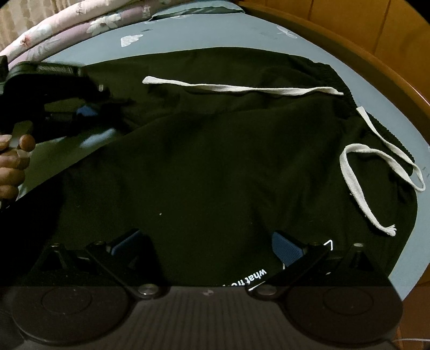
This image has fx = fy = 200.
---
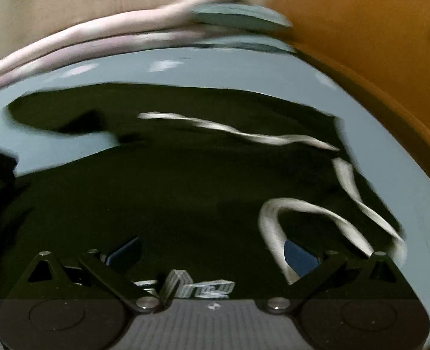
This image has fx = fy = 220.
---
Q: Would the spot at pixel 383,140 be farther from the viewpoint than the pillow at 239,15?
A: no
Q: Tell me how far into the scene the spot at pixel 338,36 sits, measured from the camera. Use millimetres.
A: 538
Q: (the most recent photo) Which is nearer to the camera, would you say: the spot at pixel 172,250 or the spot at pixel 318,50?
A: spot at pixel 172,250
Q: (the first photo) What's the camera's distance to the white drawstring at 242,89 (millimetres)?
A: 218
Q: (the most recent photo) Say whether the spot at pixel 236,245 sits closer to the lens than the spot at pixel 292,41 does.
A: yes
